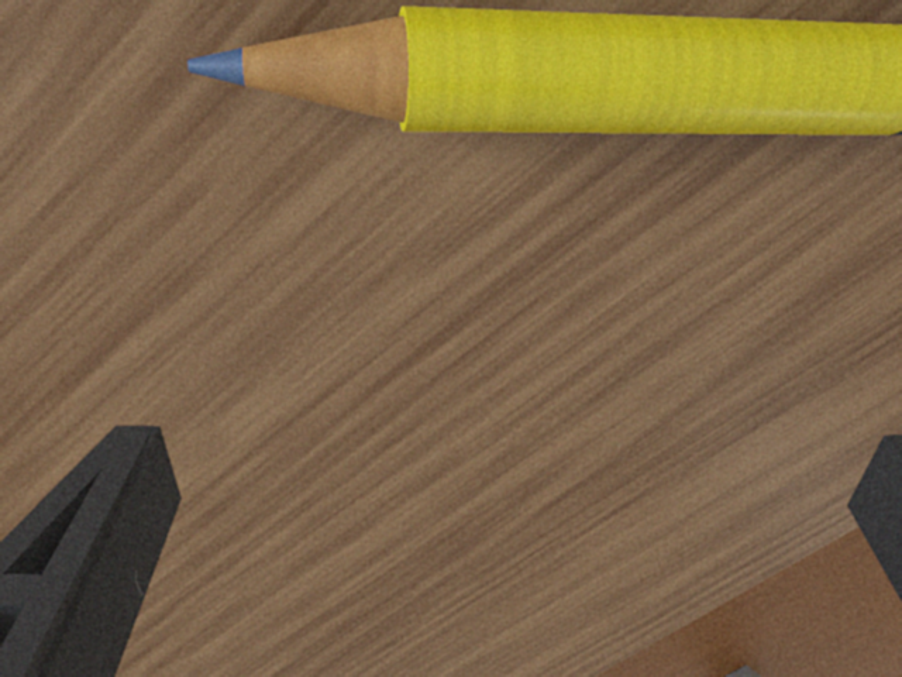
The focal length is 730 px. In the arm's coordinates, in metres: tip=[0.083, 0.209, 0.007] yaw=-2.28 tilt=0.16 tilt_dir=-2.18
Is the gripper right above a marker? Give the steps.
Marker: at (588, 72)
Spot straight below the gripper: (435, 210)
Error right in the image ≈ 0.020 m
Error up in the image ≈ 0.030 m
Image right, in the arm's axes = (cos(yaw), sin(yaw)) = (cos(-2.28), sin(-2.28)) = (-0.651, -0.759)
Image up, in the arm's axes = (-sin(yaw), cos(yaw)) = (0.759, -0.651)
Move = error right · image right + error up · image up = 0.020 · (-0.651, -0.759) + 0.030 · (0.759, -0.651) = (0.010, -0.035) m
New position = tip + move = (0.083, 0.209) + (0.010, -0.035) = (0.093, 0.174) m
Distance to move = √(0.010² + (-0.035)²) = 0.036 m
Lined up (within 0.02 m)? 0.036 ≥ 0.02, so no
